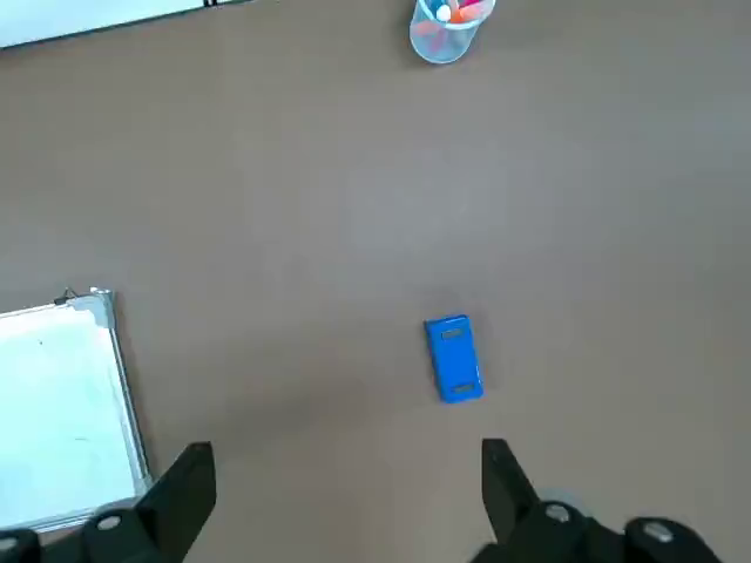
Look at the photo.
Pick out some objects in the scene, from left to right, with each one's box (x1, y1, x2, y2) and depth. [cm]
small whiteboard: [0, 289, 150, 531]; 60.0 cm
clear plastic cup: [410, 0, 495, 63]; 54.5 cm
marker: [412, 20, 442, 35]; 53.1 cm
blue plastic box: [425, 314, 483, 403]; 58.0 cm

